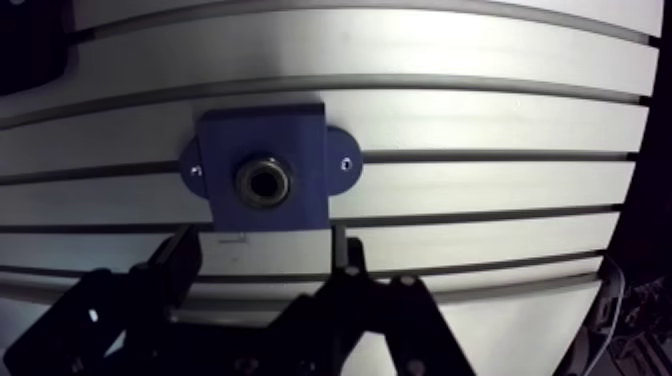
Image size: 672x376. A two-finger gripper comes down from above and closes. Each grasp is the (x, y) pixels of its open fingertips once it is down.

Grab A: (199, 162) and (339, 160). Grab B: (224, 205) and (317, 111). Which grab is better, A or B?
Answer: A

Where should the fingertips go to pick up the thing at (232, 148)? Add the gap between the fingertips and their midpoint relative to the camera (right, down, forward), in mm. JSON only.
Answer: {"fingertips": [[200, 168], [338, 163]], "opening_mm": 90, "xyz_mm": [-41, -21, 240]}

